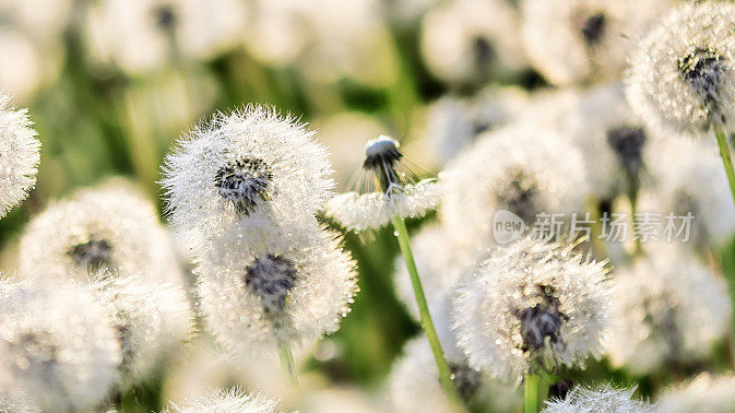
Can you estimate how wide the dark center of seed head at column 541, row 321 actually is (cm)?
~1 centimeter

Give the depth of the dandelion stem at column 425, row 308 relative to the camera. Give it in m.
~0.38 meters

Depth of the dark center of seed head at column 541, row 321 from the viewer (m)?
~0.36 meters

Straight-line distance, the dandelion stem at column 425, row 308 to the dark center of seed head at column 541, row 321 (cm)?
~3 centimeters

